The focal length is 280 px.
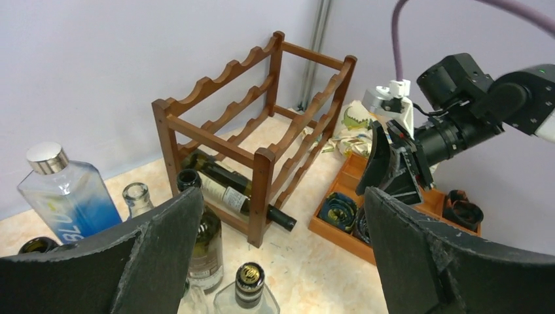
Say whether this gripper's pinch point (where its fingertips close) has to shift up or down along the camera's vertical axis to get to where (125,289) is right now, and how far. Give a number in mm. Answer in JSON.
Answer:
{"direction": "down", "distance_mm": 17}

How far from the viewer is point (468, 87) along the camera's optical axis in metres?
0.357

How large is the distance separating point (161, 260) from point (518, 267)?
10.0cm

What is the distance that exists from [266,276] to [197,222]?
460 millimetres

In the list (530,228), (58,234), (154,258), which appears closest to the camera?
(154,258)

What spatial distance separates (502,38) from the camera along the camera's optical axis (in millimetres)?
554

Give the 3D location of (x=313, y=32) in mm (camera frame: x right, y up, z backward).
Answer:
(97, 383, -864)

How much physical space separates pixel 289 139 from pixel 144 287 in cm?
41.0

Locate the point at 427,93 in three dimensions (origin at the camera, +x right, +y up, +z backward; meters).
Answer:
(0.206, 0.091, -0.400)

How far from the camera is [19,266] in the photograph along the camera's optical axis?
4.7 centimetres

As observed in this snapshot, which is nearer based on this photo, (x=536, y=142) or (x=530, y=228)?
(x=536, y=142)

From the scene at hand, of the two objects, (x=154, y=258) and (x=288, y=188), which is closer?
(x=154, y=258)

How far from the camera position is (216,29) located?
64.7cm

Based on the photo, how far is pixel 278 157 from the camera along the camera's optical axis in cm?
45.1

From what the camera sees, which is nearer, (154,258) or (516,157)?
(154,258)

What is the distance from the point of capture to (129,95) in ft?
1.980

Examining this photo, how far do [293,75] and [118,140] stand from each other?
1.800ft

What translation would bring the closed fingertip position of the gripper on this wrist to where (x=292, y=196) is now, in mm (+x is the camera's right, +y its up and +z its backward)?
(27, -79, -556)

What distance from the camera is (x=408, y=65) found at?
0.708m

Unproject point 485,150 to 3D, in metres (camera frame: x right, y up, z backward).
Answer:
(0.466, 0.016, -0.639)

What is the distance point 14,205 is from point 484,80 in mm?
853

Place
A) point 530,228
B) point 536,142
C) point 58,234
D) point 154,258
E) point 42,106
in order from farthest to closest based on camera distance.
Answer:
point 530,228 → point 536,142 → point 42,106 → point 58,234 → point 154,258

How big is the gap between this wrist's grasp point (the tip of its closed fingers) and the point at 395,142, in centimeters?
26.6

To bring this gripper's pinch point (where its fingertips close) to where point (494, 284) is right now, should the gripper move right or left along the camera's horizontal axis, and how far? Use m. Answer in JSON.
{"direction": "right", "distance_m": 0.043}

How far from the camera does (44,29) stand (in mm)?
445

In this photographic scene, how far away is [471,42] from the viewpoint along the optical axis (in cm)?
59.4

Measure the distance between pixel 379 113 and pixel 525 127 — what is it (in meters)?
0.156
